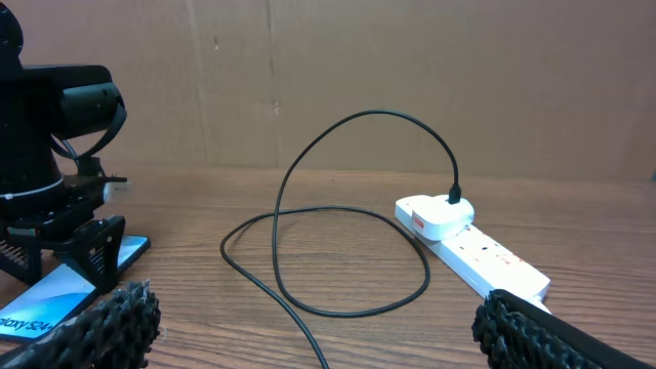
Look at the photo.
To set a cup down as far from the phone as possible, which side of the image should it go on, right or left?
right

If a crop box centered on the strip were slid until it was centered on the phone, would it slide left or right?
left

Someone who gets it right says the strip is on which side of the gripper in the camera view, right or left?
right

